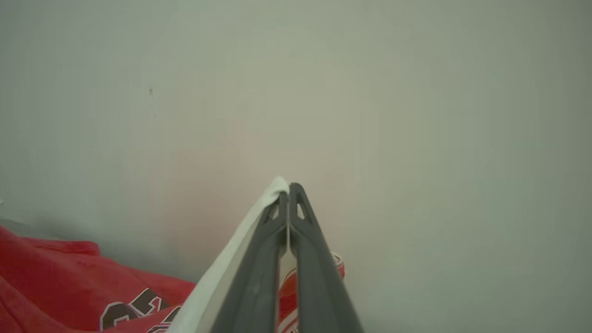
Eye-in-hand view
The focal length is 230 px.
point column 188, row 19 distance from lens - 23.6 centimetres
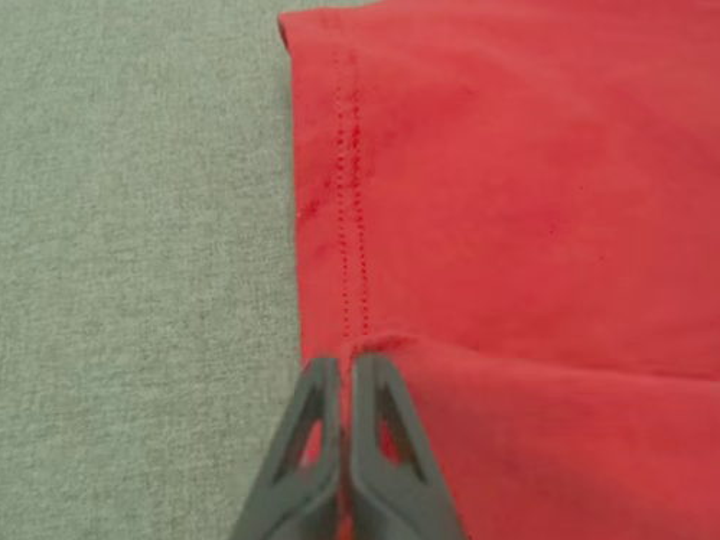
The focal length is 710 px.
point column 550, row 237 distance from lens - 18.2 centimetres
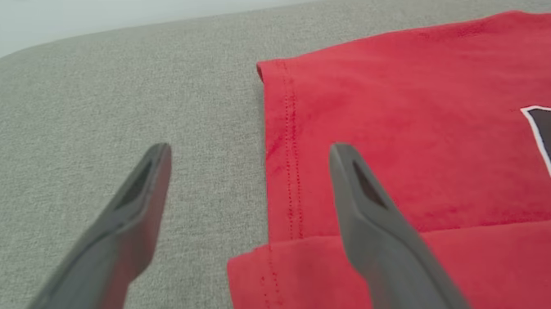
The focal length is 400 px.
point column 518, row 177 distance from lens - 20.0 centimetres
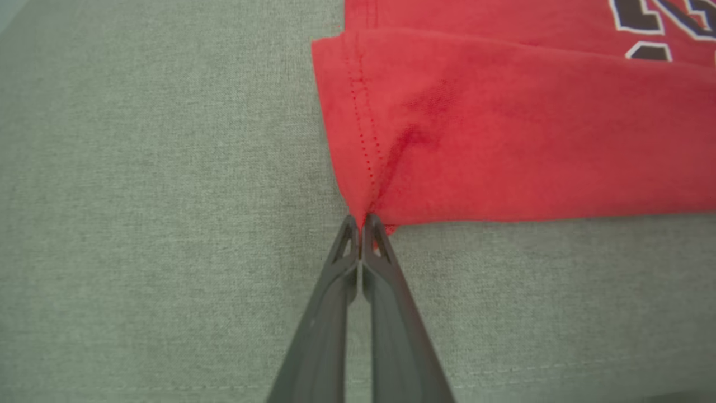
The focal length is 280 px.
point column 577, row 126 distance from lens - 11.7 centimetres
